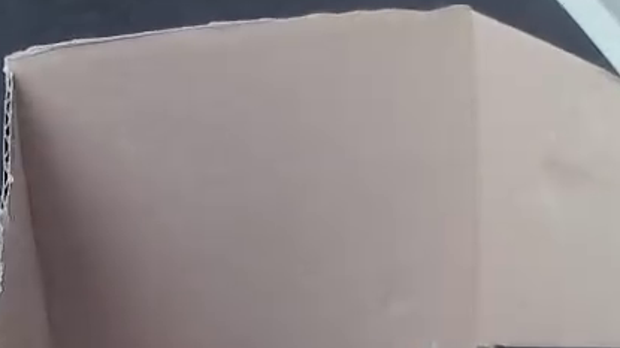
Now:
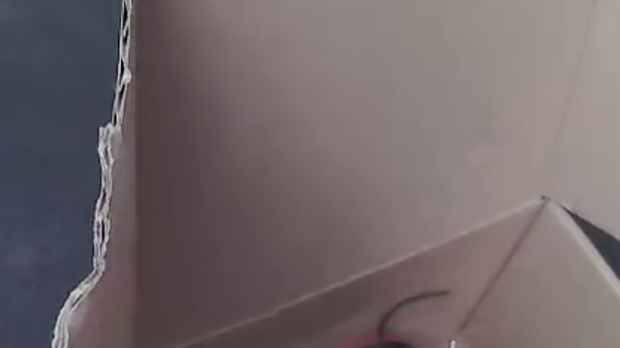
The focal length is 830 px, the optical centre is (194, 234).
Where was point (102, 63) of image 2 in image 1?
hidden
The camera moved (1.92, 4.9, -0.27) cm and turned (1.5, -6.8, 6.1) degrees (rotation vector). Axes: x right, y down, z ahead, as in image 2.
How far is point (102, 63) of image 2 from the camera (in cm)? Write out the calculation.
Match in image 1: hidden, so can't triangulate
Depth by eye: about 41.6 cm
